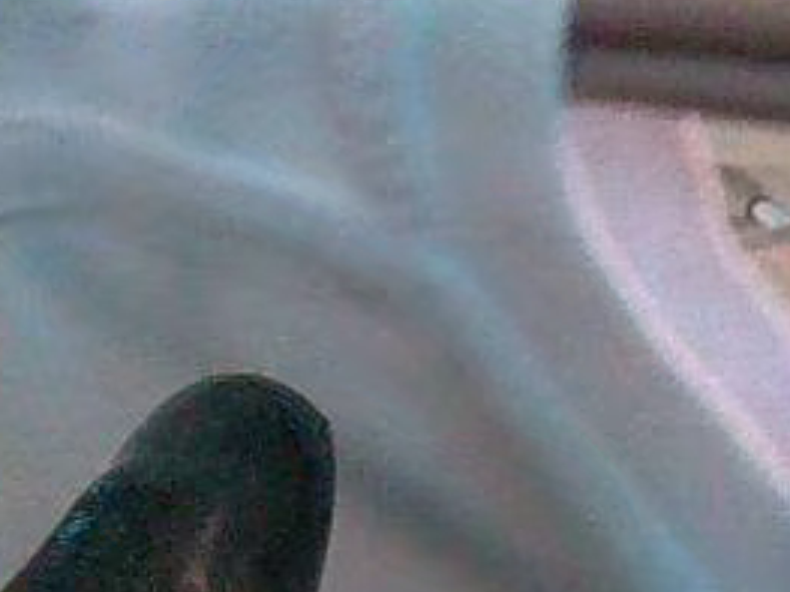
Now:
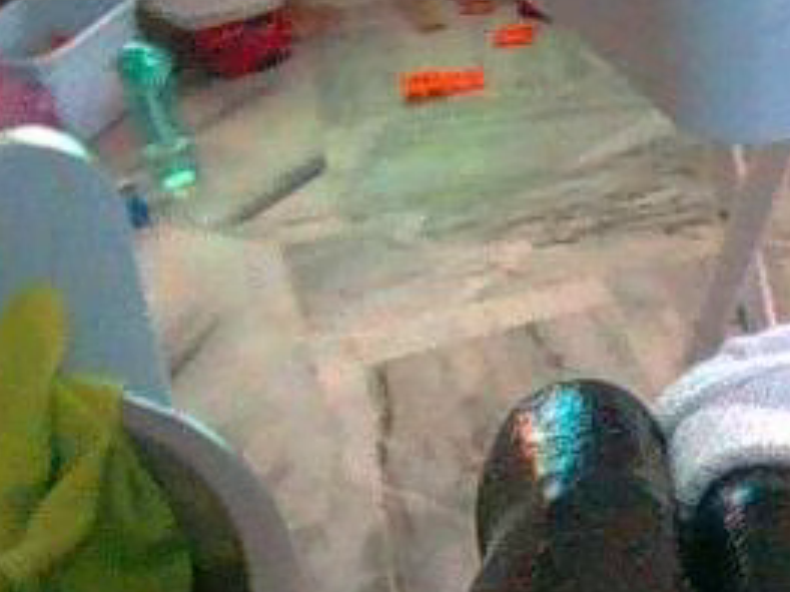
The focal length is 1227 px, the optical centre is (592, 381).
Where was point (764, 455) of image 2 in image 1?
moved
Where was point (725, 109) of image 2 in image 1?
out of view
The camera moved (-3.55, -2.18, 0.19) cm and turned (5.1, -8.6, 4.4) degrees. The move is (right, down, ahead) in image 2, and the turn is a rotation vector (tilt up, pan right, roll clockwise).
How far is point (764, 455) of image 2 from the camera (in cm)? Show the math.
Same point in image 1: it moved, so can't triangulate
Estimated depth ≈ 8.4 cm
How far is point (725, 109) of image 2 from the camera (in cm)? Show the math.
Same point in image 1: out of view, so can't triangulate
Estimated depth ≈ 27.7 cm
